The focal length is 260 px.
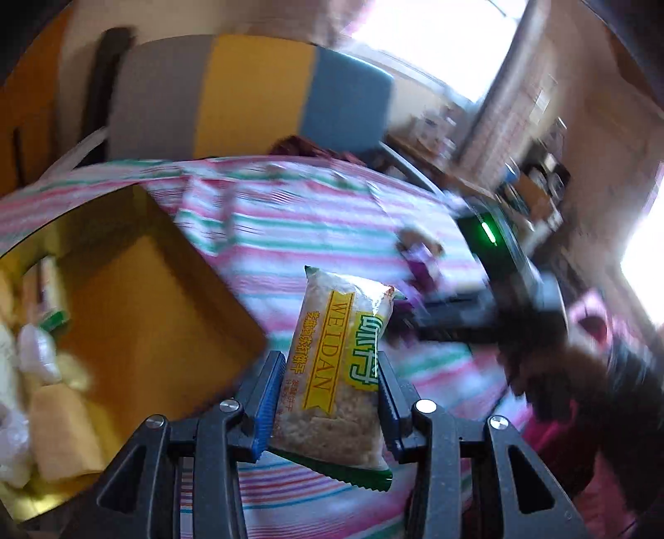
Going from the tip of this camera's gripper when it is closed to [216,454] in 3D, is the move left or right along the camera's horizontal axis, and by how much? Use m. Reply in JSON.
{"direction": "left", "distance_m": 0.029}

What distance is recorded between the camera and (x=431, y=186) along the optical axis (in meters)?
0.764

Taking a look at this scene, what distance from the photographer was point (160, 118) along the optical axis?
1.948ft

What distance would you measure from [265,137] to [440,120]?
2.787 ft

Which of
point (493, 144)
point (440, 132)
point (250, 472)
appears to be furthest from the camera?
point (493, 144)

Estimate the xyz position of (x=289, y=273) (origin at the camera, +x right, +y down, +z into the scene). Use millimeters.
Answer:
(-39, -18, 270)

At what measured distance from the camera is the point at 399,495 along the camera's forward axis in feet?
0.473

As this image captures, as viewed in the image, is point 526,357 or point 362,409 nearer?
point 362,409

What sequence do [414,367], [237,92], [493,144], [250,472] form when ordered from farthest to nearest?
[493,144] > [237,92] > [414,367] > [250,472]

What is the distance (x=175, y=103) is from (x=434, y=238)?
91.0cm

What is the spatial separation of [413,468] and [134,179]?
0.535m

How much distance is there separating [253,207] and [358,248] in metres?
0.158

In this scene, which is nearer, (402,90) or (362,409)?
(362,409)

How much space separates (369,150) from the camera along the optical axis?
0.945 metres

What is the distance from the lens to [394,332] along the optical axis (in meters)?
0.258

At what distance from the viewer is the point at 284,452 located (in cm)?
8.4

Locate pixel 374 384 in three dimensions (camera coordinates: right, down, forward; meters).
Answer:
(0.019, 0.037, 0.095)

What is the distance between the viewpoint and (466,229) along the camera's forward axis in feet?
0.517

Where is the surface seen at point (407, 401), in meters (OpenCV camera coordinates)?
(0.028, 0.038, 0.078)

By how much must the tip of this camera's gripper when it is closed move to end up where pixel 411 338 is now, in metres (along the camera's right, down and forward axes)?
(0.091, 0.018, 0.130)

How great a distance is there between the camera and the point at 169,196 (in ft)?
0.979

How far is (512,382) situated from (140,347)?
0.322 m

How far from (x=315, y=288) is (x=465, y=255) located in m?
0.451

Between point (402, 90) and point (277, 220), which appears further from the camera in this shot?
point (402, 90)

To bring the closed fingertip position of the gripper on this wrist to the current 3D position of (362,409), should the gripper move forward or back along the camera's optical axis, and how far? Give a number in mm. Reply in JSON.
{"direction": "back", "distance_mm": 41}

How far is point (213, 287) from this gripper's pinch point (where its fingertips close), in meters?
0.110

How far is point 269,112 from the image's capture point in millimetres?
730
